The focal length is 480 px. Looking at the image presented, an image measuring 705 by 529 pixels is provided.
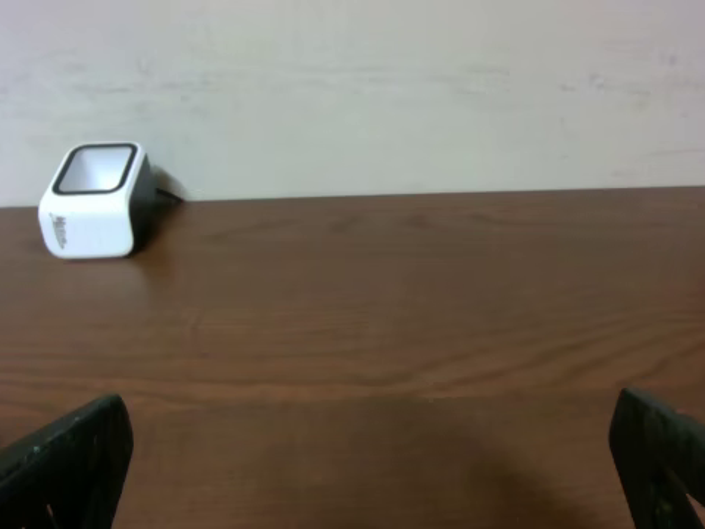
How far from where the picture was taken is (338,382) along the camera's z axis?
0.333m

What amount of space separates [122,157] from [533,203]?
0.476 metres

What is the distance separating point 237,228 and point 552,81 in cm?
41.0

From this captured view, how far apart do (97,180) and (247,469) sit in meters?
0.355

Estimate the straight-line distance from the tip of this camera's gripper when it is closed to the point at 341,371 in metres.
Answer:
0.251

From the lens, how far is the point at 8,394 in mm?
331

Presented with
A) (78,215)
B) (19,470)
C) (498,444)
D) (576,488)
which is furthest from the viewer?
(78,215)

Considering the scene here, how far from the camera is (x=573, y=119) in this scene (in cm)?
58.2

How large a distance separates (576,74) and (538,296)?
307mm

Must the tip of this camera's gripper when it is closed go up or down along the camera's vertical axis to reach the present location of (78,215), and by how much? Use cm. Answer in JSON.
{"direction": "up", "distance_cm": 8.1}

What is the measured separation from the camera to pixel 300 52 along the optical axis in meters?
0.533

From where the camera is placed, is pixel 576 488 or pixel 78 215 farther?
pixel 78 215

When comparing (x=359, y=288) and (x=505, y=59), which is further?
(x=505, y=59)

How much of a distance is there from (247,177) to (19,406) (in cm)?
36.0

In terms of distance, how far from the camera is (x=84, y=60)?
52.8 cm

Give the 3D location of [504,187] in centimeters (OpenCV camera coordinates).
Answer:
(20.1, -10.2, 62.4)

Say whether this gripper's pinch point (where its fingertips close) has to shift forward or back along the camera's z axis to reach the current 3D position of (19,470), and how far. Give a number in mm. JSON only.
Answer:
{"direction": "back", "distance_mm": 26}

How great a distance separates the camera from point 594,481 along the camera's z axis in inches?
10.30

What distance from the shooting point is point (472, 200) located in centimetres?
59.5

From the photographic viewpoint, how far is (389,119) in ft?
1.883

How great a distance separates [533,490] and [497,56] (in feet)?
1.531

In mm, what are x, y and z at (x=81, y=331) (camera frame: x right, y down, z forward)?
(-219, 54, 389)

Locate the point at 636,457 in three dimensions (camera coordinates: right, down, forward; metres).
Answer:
(0.052, 0.035, 0.086)

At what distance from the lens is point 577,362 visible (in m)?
0.344

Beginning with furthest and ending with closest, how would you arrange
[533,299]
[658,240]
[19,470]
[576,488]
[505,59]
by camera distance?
[505,59] → [658,240] → [533,299] → [576,488] → [19,470]

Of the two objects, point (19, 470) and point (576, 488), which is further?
point (576, 488)

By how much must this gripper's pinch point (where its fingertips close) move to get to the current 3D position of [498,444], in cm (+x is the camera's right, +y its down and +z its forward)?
(8.6, 7.4, 19.0)
